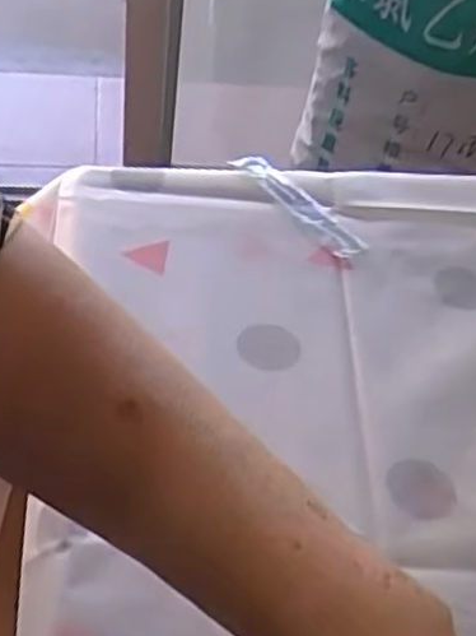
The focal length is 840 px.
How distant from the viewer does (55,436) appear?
0.919 ft

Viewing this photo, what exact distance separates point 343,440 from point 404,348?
70mm

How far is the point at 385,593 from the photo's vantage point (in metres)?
0.249

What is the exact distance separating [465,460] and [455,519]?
1.24 inches

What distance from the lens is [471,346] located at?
442 mm

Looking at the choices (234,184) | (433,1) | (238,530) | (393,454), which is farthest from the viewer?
(433,1)

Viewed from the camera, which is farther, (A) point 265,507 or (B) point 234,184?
(B) point 234,184

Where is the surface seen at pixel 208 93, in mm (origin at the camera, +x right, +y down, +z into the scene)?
(-60, -429, 1669)

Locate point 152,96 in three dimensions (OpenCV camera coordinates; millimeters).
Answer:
(-162, -410, 1606)

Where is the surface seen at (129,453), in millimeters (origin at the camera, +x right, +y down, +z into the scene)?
(-35, 43, 265)

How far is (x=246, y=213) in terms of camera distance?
1.620ft

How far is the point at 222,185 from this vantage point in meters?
0.511

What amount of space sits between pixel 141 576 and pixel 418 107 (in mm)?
781

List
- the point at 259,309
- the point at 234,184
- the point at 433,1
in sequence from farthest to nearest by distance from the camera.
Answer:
1. the point at 433,1
2. the point at 234,184
3. the point at 259,309

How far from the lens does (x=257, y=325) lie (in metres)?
0.439

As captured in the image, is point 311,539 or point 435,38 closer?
point 311,539

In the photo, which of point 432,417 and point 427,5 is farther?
point 427,5

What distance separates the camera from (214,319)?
0.438 m

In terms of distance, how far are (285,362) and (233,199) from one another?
122 mm

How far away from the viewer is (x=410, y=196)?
1.697ft

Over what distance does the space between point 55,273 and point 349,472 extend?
0.574 feet

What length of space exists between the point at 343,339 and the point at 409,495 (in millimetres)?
94

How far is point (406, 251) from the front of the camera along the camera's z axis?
487 millimetres
